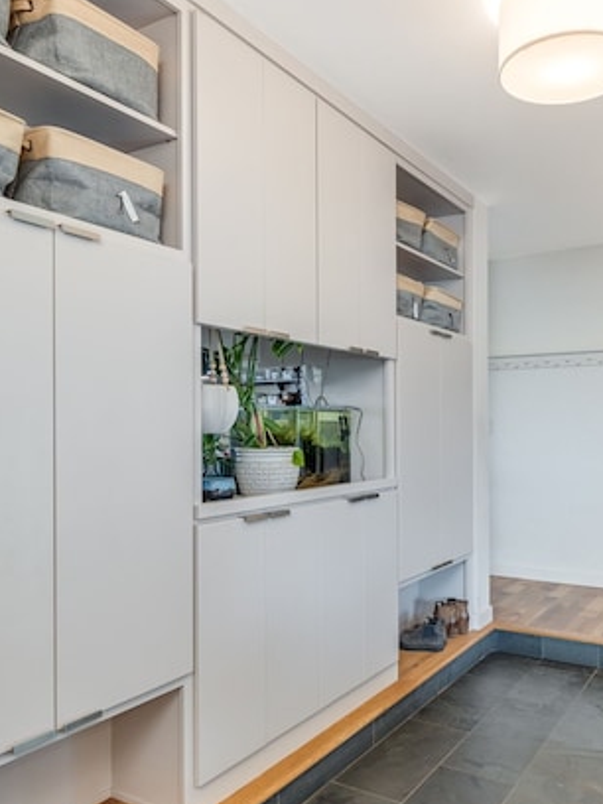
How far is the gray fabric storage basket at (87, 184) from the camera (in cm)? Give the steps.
Endpoints: (20, 159), (164, 202)
True span ~ 36.6 cm
Span in the image = sqrt((164 - 20)**2 + (202 - 159)**2) = 150 px
Focal length ~ 660 px
Depth = focal length * true span / span in the image = 660 * 36.6 / 150 = 161.0 cm
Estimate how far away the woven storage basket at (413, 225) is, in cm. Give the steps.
Endpoints: (411, 204), (411, 247)
True span ~ 20.0 cm
Span in the image = 247 - 204 = 43 px
Depth = focal length * true span / span in the image = 660 * 20.0 / 43 = 307.0 cm
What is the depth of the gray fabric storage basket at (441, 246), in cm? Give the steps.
Endpoints: (428, 218), (458, 269)
True span ~ 29.9 cm
Span in the image = sqrt((458 - 428)**2 + (269 - 218)**2) = 59 px
Depth = focal length * true span / span in the image = 660 * 29.9 / 59 = 334.5 cm
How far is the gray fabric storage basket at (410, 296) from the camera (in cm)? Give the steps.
Endpoints: (410, 277), (410, 318)
True span ~ 18.9 cm
Span in the image = 318 - 277 = 41 px
Depth = focal length * true span / span in the image = 660 * 18.9 / 41 = 304.2 cm
